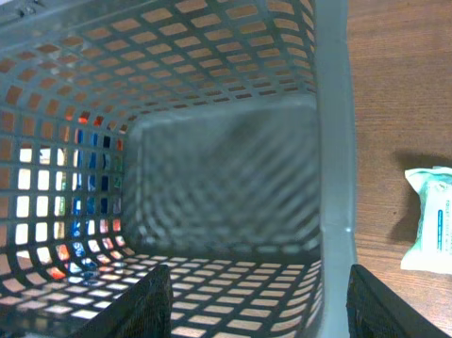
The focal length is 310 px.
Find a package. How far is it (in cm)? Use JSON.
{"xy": [441, 252], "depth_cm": 34.2}
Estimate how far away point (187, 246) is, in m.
0.479
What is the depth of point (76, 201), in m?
0.446
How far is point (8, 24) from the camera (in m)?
0.297
